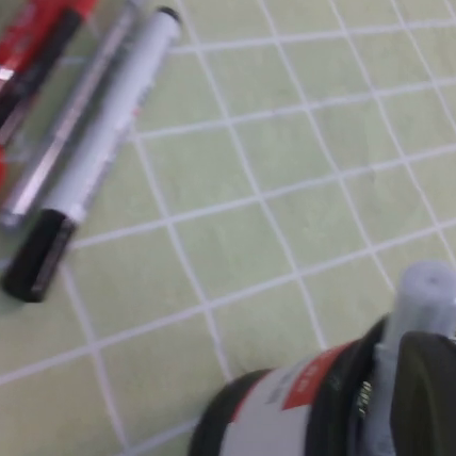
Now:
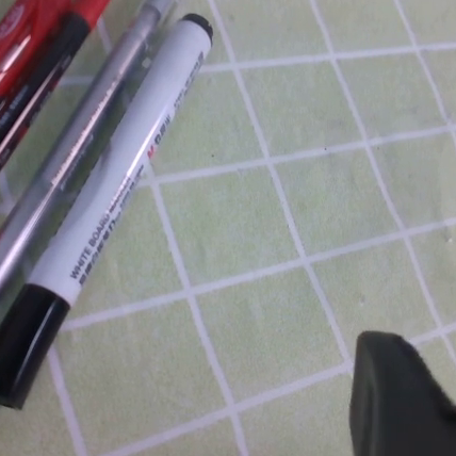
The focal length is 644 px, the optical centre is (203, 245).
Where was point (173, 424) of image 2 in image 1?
[160, 316]
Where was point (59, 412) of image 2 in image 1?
[73, 306]
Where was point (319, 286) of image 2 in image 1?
[270, 216]
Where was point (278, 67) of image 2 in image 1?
[232, 48]
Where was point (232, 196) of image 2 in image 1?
[199, 148]
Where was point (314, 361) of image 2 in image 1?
[269, 273]
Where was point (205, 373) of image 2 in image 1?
[183, 280]
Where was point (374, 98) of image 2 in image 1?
[311, 71]
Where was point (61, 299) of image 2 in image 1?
[70, 220]
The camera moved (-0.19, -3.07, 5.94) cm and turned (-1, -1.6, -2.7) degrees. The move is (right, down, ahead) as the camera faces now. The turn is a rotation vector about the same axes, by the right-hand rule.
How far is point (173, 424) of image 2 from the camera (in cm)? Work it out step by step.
In image 1: (160, 316)
Lens distortion: small
Corrected for the turn = (160, 316) rotated by (1, 1.6, 2.7) degrees = (175, 303)
Parallax in y = 303 - 424 = -121 px
Pixels from centre = 303 - 245 = 58 px
Depth = (focal length * move down - pixels from centre * move ahead) / parallax = (644 * (-3.07) - 58 * 5.94) / (-121) = (-1977.08 - 344.52) / (-121) = -2321.6 / (-121) = 19.2 cm
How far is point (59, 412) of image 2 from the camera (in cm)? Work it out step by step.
In image 1: (73, 306)
Lens distortion: small
Corrected for the turn = (73, 306) rotated by (1, 1.6, 2.7) degrees = (89, 289)
Parallax in y = 289 - 412 = -123 px
Pixels from centre = 289 - 245 = 44 px
Depth = (focal length * move down - pixels from centre * move ahead) / parallax = (644 * (-3.07) - 44 * 5.94) / (-123) = (-1977.08 - 261.36) / (-123) = -2238.44 / (-123) = 18.2 cm
